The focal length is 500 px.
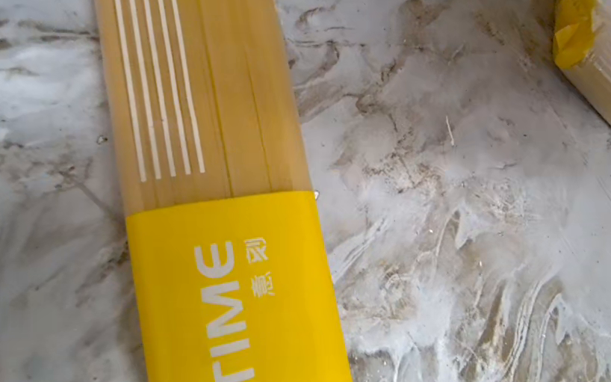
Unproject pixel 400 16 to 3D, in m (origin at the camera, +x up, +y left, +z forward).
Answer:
(0.101, -0.058, 0.314)

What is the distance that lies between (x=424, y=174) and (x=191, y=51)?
15.1cm

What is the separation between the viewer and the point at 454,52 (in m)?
0.333

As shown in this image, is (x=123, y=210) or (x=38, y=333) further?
(x=123, y=210)

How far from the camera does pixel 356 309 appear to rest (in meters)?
0.249

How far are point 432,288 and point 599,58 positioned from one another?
22.1 cm

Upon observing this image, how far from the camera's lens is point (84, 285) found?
188 millimetres

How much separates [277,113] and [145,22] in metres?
0.066

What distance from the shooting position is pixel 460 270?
0.955ft

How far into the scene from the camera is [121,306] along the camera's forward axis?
194 millimetres

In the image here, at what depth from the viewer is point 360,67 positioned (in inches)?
11.28

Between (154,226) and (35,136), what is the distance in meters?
0.057

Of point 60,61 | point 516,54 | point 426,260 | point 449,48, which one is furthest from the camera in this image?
point 516,54

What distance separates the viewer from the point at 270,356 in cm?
19.6

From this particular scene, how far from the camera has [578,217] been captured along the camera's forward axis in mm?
364

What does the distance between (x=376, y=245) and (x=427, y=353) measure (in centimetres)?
5.8

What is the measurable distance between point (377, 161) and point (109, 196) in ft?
0.465

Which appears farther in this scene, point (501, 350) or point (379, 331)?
point (501, 350)

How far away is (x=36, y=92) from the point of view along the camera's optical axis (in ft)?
0.634

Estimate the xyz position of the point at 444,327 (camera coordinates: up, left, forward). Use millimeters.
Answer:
(-69, -74, 275)

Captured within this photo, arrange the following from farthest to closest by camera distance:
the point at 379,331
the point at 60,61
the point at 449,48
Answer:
the point at 449,48 → the point at 379,331 → the point at 60,61

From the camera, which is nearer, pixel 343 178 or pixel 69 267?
pixel 69 267

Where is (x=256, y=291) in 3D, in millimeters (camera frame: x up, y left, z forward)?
(-37, 20, 199)
